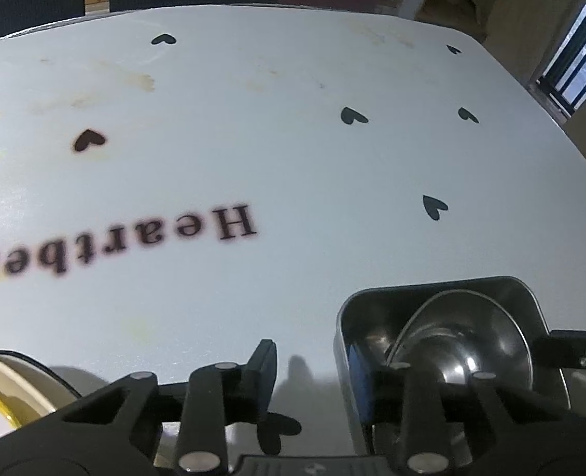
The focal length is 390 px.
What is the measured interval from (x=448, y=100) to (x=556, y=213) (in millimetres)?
177

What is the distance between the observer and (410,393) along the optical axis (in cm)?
8.2

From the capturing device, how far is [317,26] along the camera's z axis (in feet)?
1.443

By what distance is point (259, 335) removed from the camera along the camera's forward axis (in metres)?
0.207

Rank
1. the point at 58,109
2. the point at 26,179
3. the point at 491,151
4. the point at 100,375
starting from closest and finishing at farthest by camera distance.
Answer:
the point at 100,375 < the point at 26,179 < the point at 58,109 < the point at 491,151

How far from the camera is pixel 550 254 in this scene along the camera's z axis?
0.975ft

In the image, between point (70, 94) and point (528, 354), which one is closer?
point (528, 354)

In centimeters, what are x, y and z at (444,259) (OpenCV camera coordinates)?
(10.9, 1.5, 26.4)

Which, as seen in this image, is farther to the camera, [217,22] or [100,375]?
[217,22]

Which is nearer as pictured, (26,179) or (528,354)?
(528,354)

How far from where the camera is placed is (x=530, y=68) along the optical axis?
201.4 cm

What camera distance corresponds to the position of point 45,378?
0.429ft

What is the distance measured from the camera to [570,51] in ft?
5.893

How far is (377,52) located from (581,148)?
6.833 ft

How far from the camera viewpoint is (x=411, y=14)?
2.007 metres

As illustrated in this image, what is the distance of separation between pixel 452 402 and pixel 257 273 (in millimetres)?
159

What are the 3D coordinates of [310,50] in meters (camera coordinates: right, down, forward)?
(0.018, -0.210, 0.397)

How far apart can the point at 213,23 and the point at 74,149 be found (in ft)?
0.792

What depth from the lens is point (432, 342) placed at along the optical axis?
7.54 inches

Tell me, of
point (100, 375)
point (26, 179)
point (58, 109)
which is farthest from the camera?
point (58, 109)

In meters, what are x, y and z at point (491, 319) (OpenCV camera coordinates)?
(0.108, 0.044, 0.188)

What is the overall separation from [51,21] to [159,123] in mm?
614

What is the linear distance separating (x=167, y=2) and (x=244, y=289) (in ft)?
2.375
